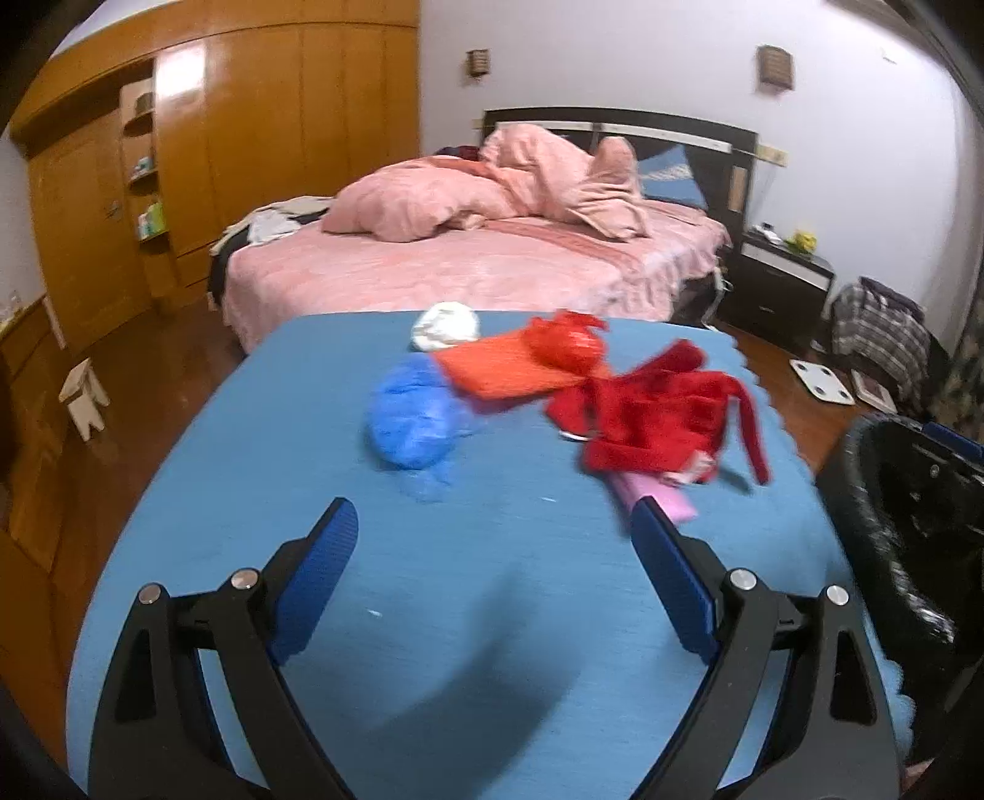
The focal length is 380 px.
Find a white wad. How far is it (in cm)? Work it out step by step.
Location: (445, 325)
Edge pixels: (411, 333), (477, 317)
Size in pixels = √((477 − 411)² + (333 − 317)²) = 68 px
True size ≈ 6.8 cm
Depth = focal length × true size / size in pixels = 380 × 6.8 / 68 = 38.0 cm
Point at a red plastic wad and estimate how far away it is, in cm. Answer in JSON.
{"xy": [570, 341], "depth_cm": 30.2}
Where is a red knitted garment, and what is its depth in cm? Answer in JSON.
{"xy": [661, 420], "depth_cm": 23.3}
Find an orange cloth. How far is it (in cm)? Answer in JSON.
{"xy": [495, 369], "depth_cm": 31.4}
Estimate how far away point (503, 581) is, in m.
0.192
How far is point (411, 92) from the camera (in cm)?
250.4
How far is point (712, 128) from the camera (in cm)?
137.4
